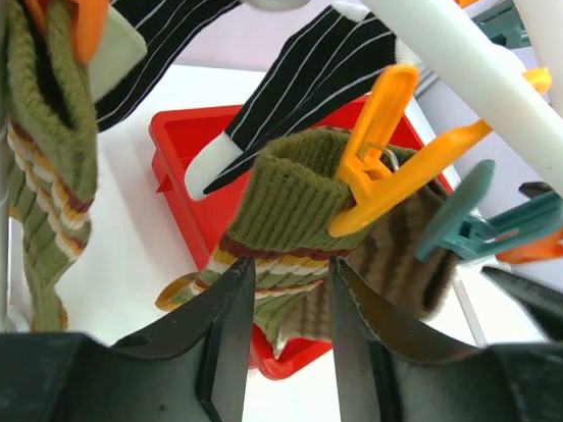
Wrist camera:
camera distance difference pixel (x=498, y=310) vs pixel (x=112, y=206): 234 millimetres
larger camera distance pixel (x=186, y=404) or pixel (x=161, y=103): pixel (x=161, y=103)
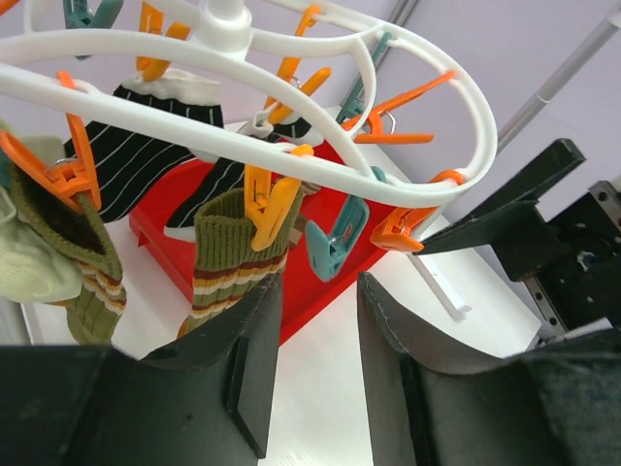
camera distance difference pixel (x=604, y=69) vs pixel (x=303, y=116): 453 millimetres
larger camera distance pixel (x=441, y=70) or pixel (x=347, y=355): pixel (x=347, y=355)
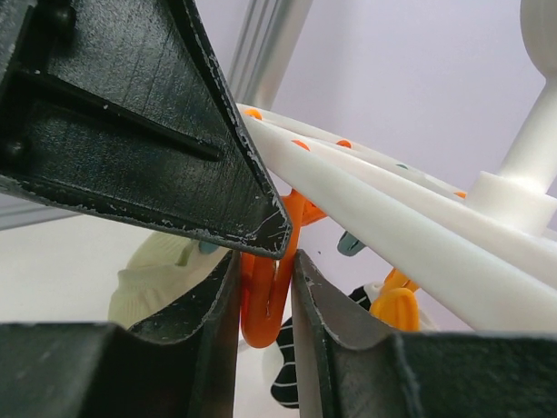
larger camera distance pixel (x=34, y=211) or pixel (x=201, y=231): pixel (x=34, y=211)
